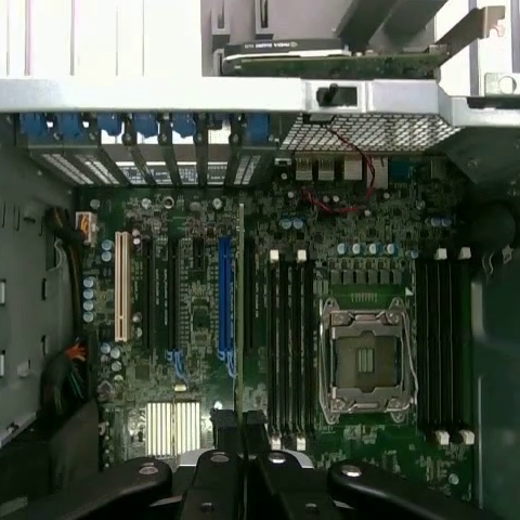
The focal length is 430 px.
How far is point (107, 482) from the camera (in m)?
0.092
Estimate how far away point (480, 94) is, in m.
0.225
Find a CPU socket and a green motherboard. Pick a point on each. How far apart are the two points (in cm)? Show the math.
CPU socket: at (366, 368), depth ≈ 35.0 cm
Green motherboard: at (205, 241), depth ≈ 35.3 cm
Offset in the image plane ≈ 17.0 cm
Depth offset = 35.3 - 35.0 = 0.3 cm
Straight-line distance = √(offset in the image plane² + depth offset²) = √(17.0² + 0.3²) = 17.0 cm
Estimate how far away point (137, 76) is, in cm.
37.3
